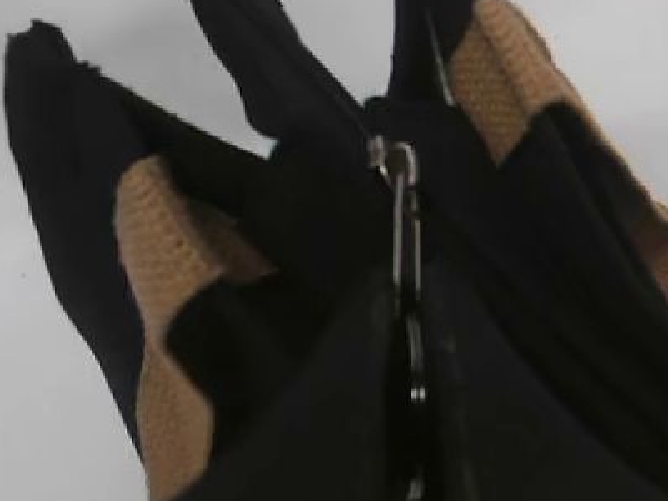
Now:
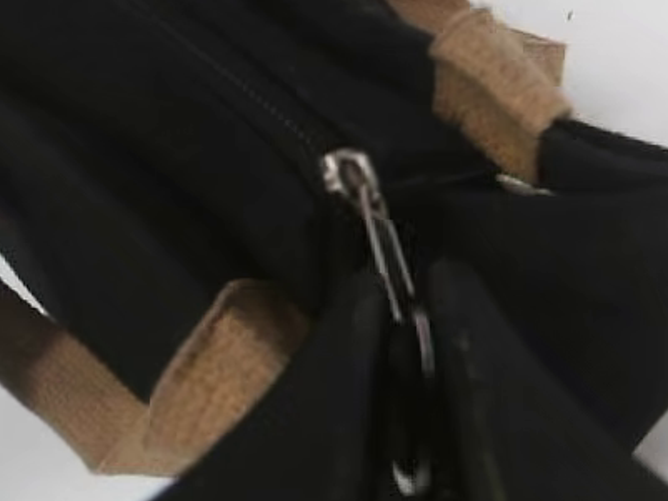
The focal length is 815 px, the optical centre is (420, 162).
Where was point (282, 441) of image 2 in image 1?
on the gripper
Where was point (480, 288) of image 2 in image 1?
on the gripper
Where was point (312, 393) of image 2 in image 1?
on the gripper
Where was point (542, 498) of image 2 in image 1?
on the gripper
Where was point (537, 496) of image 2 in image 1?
on the gripper
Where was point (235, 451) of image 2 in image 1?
on the gripper
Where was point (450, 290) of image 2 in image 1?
on the gripper
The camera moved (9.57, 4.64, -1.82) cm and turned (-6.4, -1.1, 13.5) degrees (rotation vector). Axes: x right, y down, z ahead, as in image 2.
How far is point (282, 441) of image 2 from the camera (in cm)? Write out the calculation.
In image 1: it moves with the camera, so can't triangulate
Estimated depth ≈ 7.5 cm
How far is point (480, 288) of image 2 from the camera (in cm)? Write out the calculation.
In image 1: it moves with the camera, so can't triangulate
Estimated depth ≈ 11.1 cm
